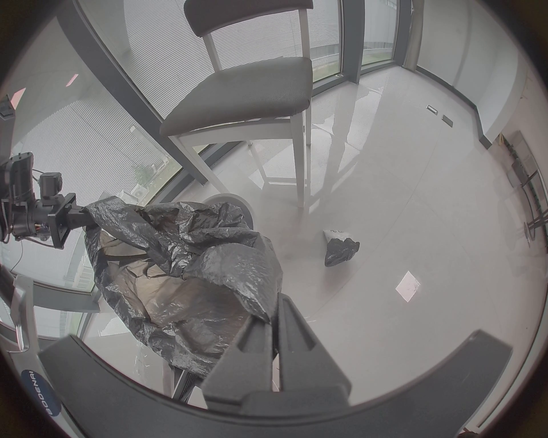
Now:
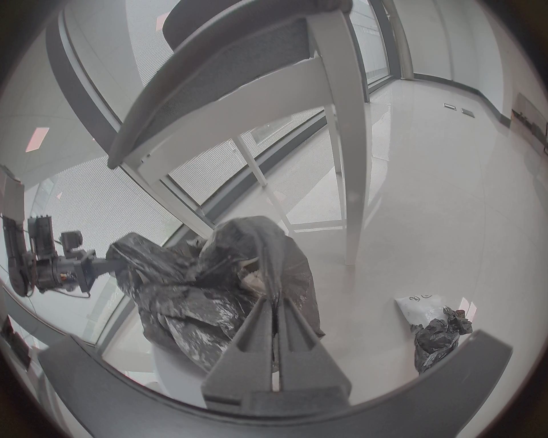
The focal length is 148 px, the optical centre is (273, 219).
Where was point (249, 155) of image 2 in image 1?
hidden
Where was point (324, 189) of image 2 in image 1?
hidden
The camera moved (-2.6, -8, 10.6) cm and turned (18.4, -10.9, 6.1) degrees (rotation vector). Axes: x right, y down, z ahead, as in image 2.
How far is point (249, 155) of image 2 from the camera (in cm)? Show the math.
Match in image 1: hidden, so can't triangulate
Depth: about 55.4 cm
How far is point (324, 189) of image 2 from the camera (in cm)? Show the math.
Match in image 1: hidden, so can't triangulate
Depth: about 51.9 cm
